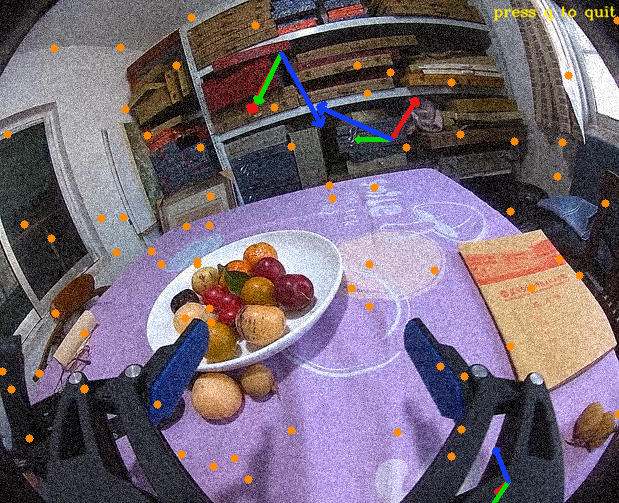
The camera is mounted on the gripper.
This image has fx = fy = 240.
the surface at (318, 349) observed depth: 21 cm.
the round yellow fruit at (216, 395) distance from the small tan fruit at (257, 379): 4 cm.
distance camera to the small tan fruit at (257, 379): 17 cm.
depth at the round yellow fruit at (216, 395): 16 cm.
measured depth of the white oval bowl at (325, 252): 30 cm.
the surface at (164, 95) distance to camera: 116 cm.
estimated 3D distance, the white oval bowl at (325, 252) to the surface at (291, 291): 9 cm.
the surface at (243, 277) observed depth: 27 cm.
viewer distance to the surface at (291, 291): 23 cm.
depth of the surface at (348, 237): 38 cm.
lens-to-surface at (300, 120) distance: 129 cm.
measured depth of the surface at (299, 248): 34 cm.
